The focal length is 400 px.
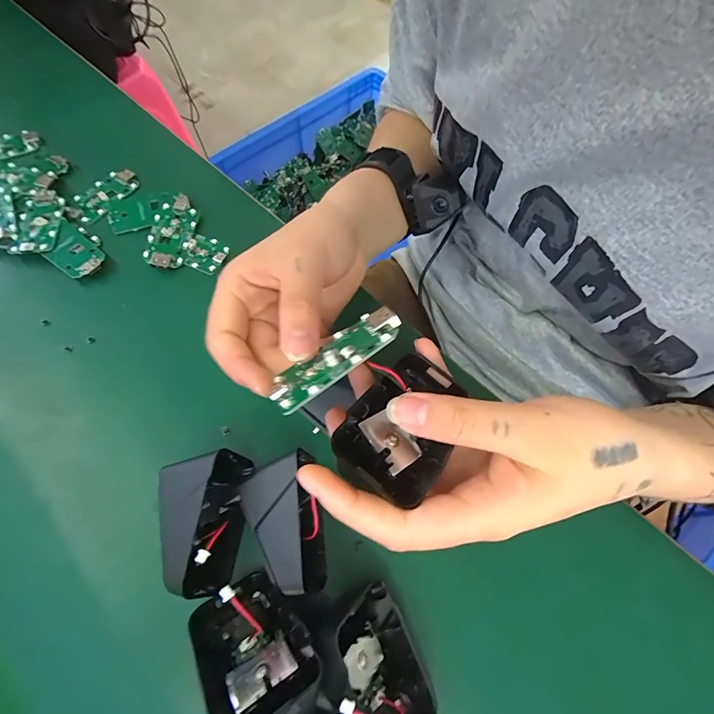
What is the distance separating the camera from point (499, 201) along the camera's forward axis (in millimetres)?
254

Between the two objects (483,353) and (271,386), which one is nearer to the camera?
(271,386)

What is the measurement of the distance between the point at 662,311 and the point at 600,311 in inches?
1.37

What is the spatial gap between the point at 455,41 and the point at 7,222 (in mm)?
350

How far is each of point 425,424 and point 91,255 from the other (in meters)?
0.289

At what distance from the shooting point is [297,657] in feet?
0.595

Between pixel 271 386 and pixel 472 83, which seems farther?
pixel 472 83

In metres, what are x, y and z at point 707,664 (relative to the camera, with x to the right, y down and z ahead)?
(0.214, 0.188, 0.244)

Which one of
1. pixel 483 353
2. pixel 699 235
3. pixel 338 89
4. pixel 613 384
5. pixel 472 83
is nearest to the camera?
pixel 699 235

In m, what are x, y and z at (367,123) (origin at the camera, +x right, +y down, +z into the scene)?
(0.023, -0.512, 0.876)

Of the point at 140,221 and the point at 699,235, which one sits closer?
the point at 699,235

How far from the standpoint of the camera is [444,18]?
0.761ft

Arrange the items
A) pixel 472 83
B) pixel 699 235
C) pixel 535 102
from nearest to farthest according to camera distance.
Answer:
pixel 699 235 → pixel 535 102 → pixel 472 83

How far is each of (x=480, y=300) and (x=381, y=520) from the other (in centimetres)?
25.9

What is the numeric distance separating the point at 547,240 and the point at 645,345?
0.082 m

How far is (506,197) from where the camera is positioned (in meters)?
0.247

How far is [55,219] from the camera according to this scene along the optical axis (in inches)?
12.63

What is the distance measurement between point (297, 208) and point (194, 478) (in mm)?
686

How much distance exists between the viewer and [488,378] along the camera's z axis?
0.362 m

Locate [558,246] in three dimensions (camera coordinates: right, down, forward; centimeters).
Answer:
(11.9, -6.5, 23.6)

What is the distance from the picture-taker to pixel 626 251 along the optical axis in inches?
8.07

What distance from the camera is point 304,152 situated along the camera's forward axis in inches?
33.68

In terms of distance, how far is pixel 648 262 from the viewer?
7.81 inches
